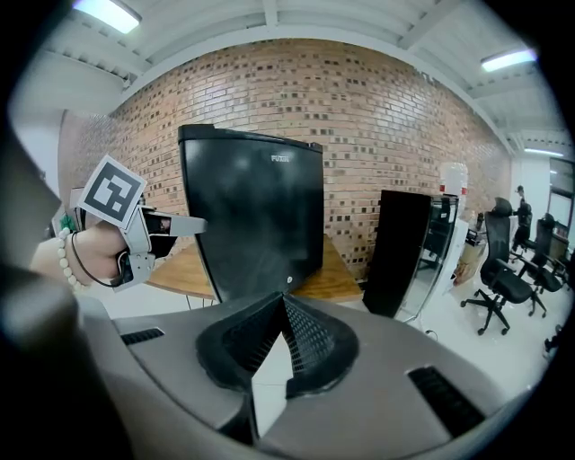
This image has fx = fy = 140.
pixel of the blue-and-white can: not in the image
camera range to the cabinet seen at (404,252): 0.659 m
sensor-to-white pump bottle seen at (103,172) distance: no white pump bottle in this image
